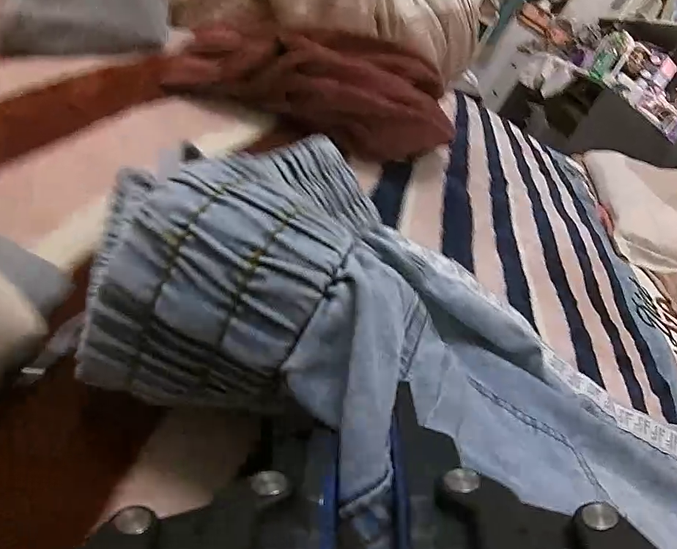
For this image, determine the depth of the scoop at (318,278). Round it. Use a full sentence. I'd need a view that shows the scoop, and this one doesn't.
Any striped blanket in view? Reply YES or NO. YES
Where in the image can you see the jeans? (513,392)
Find out if the spot at pixel (324,64) is farther than 200 millimetres from the camera
Reply YES or NO. YES
Is there an elastic waistband in this image? Reply YES or NO. YES
Find a crumpled dark red garment and give the pixel. (336,85)
